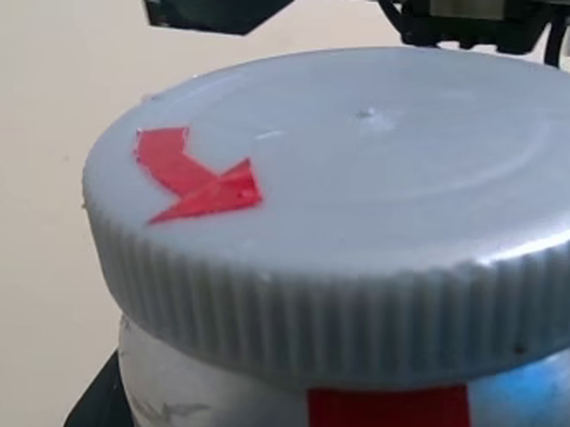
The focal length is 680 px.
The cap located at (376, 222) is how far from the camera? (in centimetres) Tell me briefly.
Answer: Roughly 6.0 cm.
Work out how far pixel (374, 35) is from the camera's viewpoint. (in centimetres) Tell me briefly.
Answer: It's 64.9 cm away.
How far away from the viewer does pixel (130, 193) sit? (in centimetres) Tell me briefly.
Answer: Pixel (130, 193) sits about 6.9 cm away.
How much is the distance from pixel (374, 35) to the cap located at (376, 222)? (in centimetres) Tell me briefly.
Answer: It's about 61.7 cm.
